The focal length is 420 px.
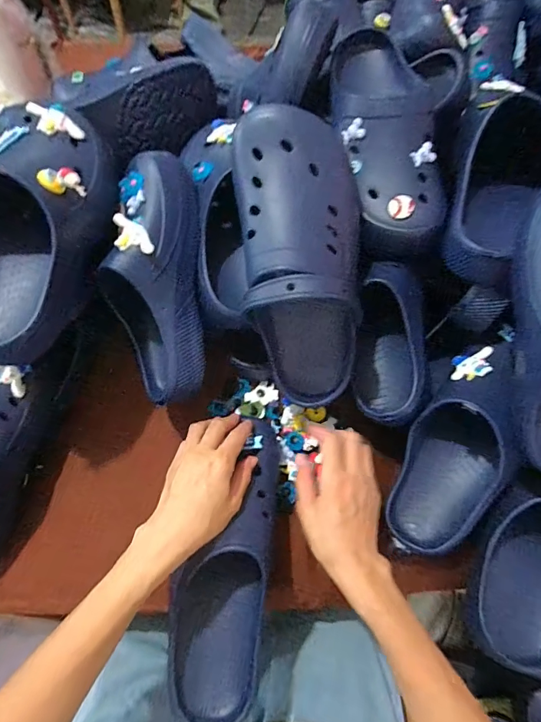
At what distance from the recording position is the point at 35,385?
1.563 feet

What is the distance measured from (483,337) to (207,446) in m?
0.337

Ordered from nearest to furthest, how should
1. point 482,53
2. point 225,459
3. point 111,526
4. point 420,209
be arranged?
point 225,459, point 420,209, point 111,526, point 482,53

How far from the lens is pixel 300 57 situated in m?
0.494

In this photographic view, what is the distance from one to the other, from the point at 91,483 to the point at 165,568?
0.218 m

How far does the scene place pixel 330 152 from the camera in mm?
411

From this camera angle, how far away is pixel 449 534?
0.437m

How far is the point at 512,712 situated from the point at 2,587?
84.4cm

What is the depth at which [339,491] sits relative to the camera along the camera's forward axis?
1.264ft

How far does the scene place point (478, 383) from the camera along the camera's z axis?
0.439m

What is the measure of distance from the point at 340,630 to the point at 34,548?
1.263 ft

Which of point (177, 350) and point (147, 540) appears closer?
point (147, 540)

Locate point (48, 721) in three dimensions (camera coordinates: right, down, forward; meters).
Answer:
(-0.165, 0.267, 0.309)

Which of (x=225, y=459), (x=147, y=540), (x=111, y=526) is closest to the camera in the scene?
(x=147, y=540)

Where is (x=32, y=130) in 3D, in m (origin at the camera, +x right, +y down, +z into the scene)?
(-0.245, -0.237, 0.428)

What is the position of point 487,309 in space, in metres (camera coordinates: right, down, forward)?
(0.231, -0.055, 0.442)

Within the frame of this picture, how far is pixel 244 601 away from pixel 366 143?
512 mm

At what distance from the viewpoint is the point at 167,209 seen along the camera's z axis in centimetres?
45.0

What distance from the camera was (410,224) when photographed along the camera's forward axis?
453mm

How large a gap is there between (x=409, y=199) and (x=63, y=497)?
523 millimetres

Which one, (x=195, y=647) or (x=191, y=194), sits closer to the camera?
(x=195, y=647)

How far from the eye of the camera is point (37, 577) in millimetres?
482

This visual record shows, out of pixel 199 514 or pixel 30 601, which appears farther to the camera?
pixel 30 601
